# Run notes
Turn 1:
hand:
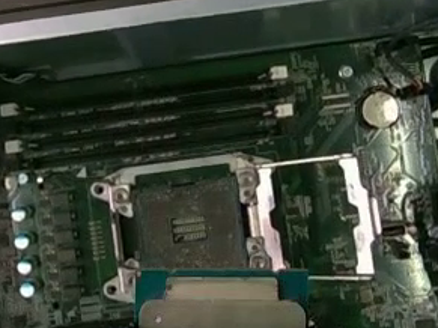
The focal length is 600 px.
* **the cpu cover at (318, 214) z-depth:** 338 millimeters
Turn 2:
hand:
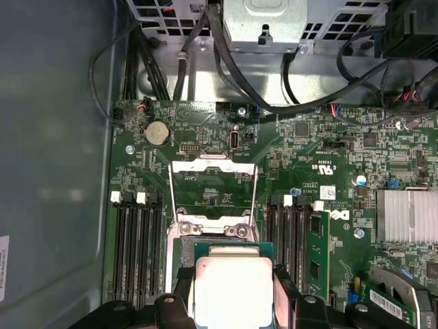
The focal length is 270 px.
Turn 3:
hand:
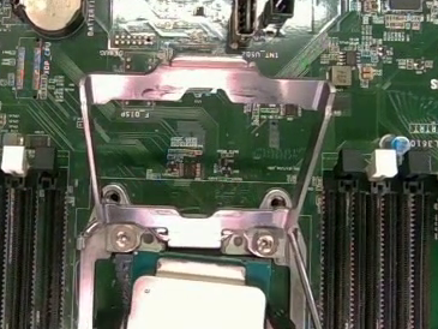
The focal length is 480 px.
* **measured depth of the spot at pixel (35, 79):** 158 millimeters
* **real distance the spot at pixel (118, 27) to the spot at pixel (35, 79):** 34 millimeters
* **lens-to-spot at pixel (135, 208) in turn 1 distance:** 332 millimeters
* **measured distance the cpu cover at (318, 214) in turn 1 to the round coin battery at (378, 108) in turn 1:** 67 millimeters
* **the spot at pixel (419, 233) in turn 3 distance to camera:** 166 millimeters
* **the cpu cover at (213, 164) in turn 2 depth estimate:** 229 millimeters
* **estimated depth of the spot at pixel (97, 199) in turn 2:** 216 millimeters
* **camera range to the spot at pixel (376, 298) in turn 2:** 184 millimeters
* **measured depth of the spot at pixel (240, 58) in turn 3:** 162 millimeters
